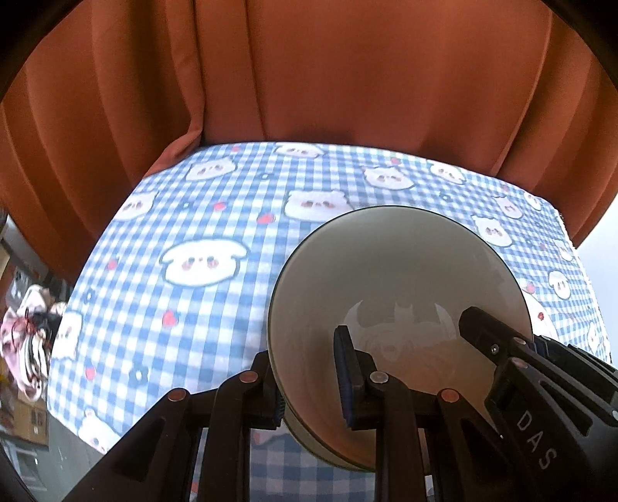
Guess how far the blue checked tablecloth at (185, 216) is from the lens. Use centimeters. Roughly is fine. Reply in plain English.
From the lens, the blue checked tablecloth at (185, 216) is about 32 centimeters away.
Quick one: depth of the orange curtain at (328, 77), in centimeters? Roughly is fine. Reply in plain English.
The depth of the orange curtain at (328, 77) is 33 centimeters.
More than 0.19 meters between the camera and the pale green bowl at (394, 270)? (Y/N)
N
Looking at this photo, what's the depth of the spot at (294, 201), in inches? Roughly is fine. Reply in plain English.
The distance from the camera to the spot at (294, 201) is 14 inches.
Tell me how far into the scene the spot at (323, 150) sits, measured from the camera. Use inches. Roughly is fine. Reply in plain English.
The z-distance from the camera to the spot at (323, 150) is 18 inches.
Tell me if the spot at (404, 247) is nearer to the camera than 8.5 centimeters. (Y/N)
N
